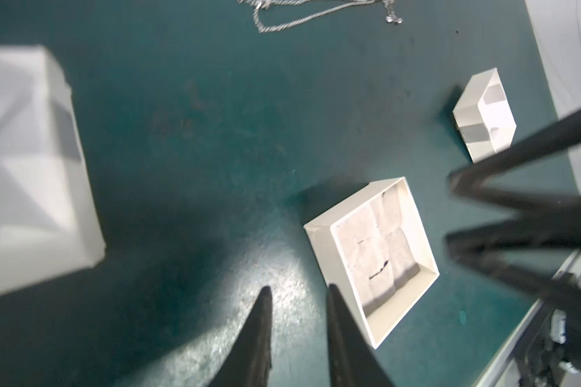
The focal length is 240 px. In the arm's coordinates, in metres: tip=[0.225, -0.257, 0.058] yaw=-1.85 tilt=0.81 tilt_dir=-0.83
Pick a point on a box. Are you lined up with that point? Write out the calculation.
Box: at (327, 229)
Where the gripper would land, going straight down: (257, 277)
Gap right in the picture ≈ 0.031 m
Gap up in the picture ≈ 0.026 m
Picture right, in the arm's axes = (cos(yaw), sin(yaw)) = (cos(-1.85), sin(-1.85)) = (-0.276, -0.961)
Picture up, in the arm's axes = (-sin(yaw), cos(yaw)) = (0.961, -0.276)
Move = gap right × picture right + gap up × picture up = 0.031 × (-0.276, -0.961) + 0.026 × (0.961, -0.276) = (0.016, -0.037) m
New position = tip + move = (0.225, -0.257) + (0.016, -0.037) = (0.241, -0.294) m
Distance to move = √(0.016² + (-0.037)²) = 0.040 m
Lined up (within 0.02 m)? 0.040 ≥ 0.02, so no
